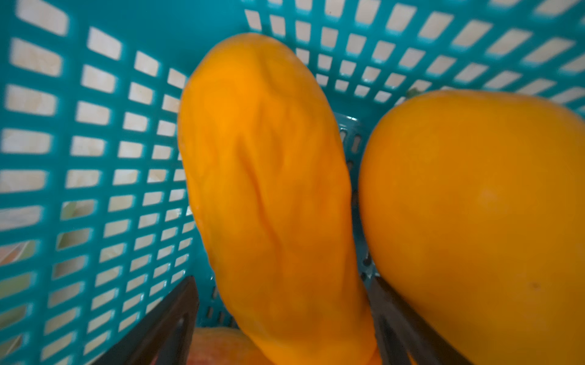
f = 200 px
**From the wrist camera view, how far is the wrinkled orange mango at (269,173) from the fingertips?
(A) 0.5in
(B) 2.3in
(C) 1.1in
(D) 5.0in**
B

